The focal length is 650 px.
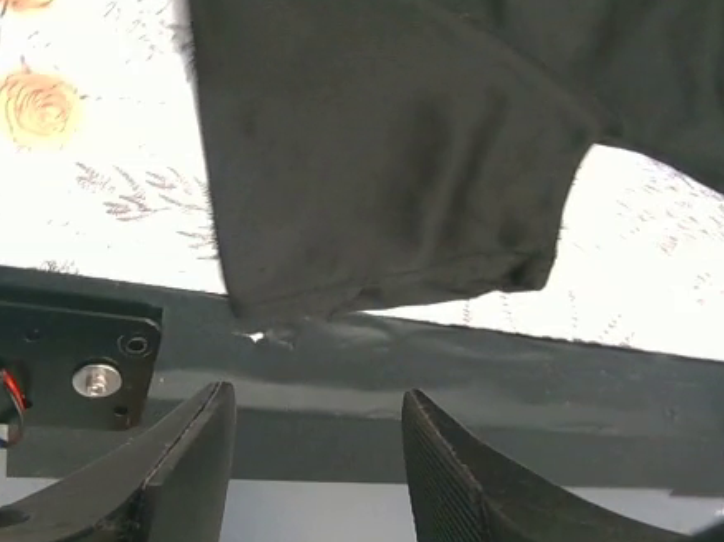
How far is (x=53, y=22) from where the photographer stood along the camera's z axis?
0.185m

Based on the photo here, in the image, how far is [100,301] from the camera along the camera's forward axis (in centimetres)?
24.9

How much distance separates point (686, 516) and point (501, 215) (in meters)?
0.395

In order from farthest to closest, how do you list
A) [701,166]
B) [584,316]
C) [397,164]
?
[584,316] → [701,166] → [397,164]

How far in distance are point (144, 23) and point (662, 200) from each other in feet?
0.741

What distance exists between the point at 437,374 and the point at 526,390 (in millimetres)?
62

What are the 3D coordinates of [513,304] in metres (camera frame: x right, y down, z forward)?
(0.071, 0.016, 0.312)

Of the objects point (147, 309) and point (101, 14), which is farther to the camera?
point (147, 309)

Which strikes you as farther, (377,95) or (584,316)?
(584,316)

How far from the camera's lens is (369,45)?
0.215 m

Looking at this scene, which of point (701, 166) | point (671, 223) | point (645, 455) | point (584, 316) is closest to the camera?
point (701, 166)

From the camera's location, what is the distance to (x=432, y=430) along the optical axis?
10.9 cm

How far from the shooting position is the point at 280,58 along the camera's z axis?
20.9 centimetres

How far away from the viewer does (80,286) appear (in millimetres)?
241

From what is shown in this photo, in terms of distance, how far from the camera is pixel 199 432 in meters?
0.105

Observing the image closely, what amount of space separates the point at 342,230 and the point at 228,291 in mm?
53

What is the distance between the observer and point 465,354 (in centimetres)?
32.6

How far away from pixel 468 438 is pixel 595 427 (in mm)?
327

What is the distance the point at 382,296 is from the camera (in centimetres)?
28.1

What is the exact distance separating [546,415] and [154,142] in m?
0.272

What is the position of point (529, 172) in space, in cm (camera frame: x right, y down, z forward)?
(6.5, -3.8, 26.3)

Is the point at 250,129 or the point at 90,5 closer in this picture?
the point at 90,5

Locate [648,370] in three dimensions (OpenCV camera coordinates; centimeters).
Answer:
(16.4, 5.8, 37.9)
